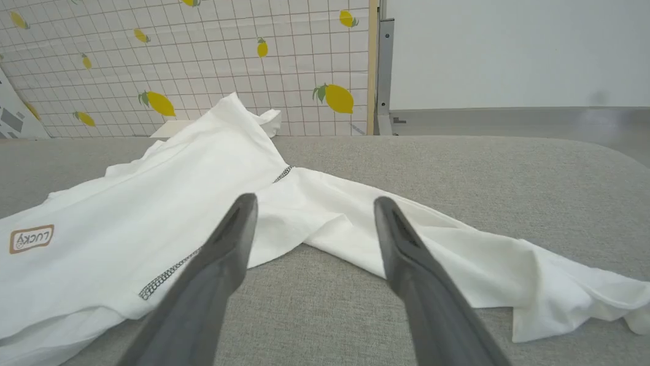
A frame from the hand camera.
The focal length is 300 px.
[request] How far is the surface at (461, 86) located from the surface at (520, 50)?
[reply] It's about 187 millimeters.
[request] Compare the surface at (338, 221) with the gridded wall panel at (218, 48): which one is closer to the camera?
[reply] The surface at (338, 221), I think.
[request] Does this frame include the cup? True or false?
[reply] False
